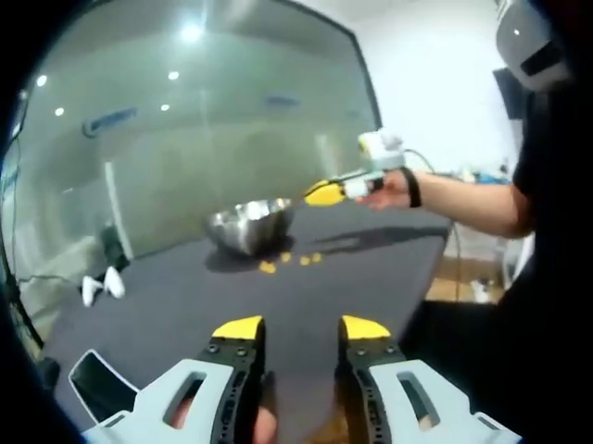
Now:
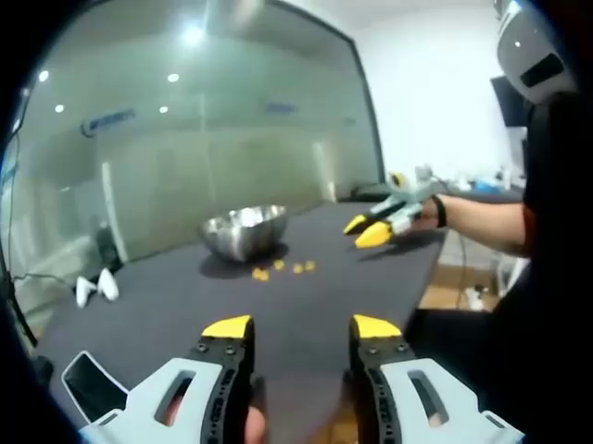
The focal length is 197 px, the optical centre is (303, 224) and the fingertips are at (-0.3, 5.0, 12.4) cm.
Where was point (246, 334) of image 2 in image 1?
[258, 335]
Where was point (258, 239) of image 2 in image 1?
[264, 231]
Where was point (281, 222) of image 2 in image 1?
[287, 214]
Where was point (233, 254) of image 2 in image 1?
[239, 248]
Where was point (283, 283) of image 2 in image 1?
[291, 276]
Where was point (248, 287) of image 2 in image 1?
[255, 280]
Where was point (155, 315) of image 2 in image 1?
[162, 313]
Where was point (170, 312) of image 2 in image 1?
[177, 309]
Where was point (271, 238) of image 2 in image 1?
[277, 230]
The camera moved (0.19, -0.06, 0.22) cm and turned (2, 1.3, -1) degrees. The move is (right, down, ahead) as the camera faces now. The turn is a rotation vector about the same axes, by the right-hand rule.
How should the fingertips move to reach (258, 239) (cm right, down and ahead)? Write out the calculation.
Match in image 1: (264, 231)
Lens distortion: small
With the camera's turn undone = (264, 231) rotated by (-2, -1.3, 1) degrees = (259, 237)
Disparity in y = 237 - 239 = -2 px, too small to triangulate
Depth by eye ≈ 34.0 cm
Right of the camera ≈ -8.0 cm
Down from the camera ≈ 2.5 cm
From the fingertips = (right, down, depth) - fingertips = (-8.0, 2.5, 34.0) - (-0.3, 5.0, 12.4) = (-7.7, -2.5, 21.6) cm
Between the fingers? no
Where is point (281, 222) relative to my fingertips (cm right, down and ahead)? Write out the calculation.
Match in image 1: (287, 214)
Lens distortion: small
With the camera's turn undone = (287, 214) rotated by (-2, -1.3, 1) degrees = (283, 221)
Disparity in x = 283 - 281 = 2 px, too small to triangulate
Depth by eye ≈ 36.9 cm
Right of the camera = (x - centre x) * depth / focal length = (281 - 303) * 36.9 / 197 = -4.1 cm
Down from the camera = (y - centre y) * depth / focal length = (222 - 224) * 36.9 / 197 = -0.4 cm
From the fingertips = (right, down, depth) - fingertips = (-4.1, -0.4, 36.9) - (-0.3, 5.0, 12.4) = (-3.8, -5.4, 24.5) cm
Between the fingers? no
